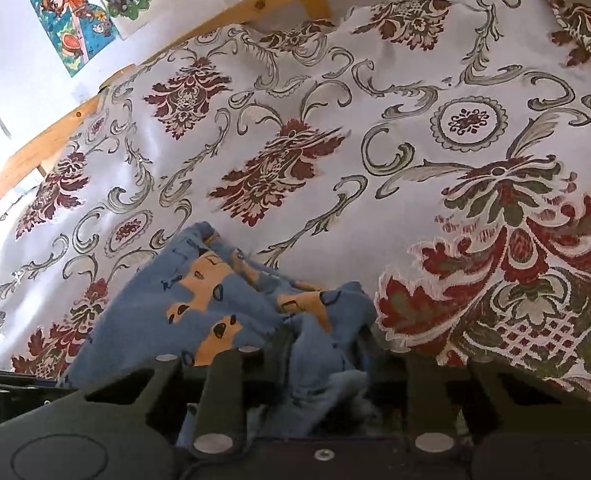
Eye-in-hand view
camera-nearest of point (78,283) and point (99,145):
point (78,283)
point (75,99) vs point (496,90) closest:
point (496,90)
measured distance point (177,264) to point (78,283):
0.233 metres
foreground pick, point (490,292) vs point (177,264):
point (490,292)
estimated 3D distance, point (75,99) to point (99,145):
0.610 metres
